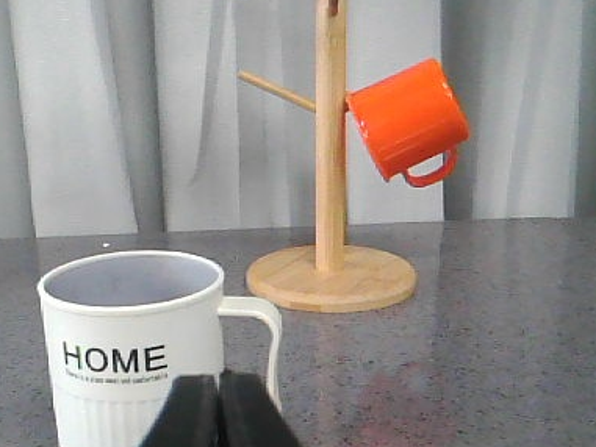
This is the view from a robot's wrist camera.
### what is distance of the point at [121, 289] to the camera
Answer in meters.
It's about 0.376 meters away.

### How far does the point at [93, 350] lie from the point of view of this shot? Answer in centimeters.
30.5 centimeters.

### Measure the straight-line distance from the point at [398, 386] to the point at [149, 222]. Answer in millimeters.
It's about 421 millimeters.

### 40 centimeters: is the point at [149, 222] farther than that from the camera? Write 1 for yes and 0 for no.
1

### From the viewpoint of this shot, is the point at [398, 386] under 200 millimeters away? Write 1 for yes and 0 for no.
0

